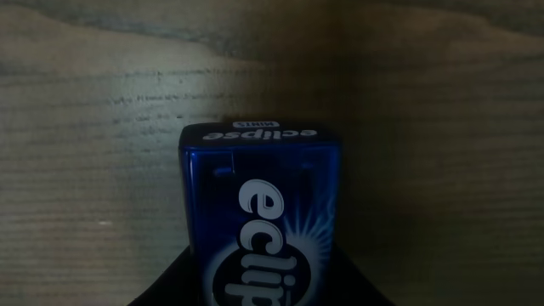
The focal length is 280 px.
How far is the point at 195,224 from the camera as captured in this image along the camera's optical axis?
2.63 inches

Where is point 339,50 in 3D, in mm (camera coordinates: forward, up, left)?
(87, 33, -22)

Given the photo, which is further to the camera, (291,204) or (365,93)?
(365,93)

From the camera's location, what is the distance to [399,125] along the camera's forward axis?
0.304ft

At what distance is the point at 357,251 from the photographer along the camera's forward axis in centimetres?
10.3

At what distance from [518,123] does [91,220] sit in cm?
15.1

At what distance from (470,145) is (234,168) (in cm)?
8.3

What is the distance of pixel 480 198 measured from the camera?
9.9cm

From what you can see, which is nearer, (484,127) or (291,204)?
(291,204)

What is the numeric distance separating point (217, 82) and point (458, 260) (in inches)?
4.32

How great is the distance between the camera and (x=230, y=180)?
0.065 m

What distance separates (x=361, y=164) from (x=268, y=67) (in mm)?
45

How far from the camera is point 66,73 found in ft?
0.287

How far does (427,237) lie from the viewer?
0.336ft

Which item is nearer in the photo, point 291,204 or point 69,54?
point 291,204

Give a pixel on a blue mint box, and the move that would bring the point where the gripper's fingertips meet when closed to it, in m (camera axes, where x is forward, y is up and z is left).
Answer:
[263, 212], offset (-0.033, 0.017, 0.002)

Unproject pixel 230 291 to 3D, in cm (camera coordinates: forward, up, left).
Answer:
(6.5, -3.2, 0.9)

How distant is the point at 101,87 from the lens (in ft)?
0.291
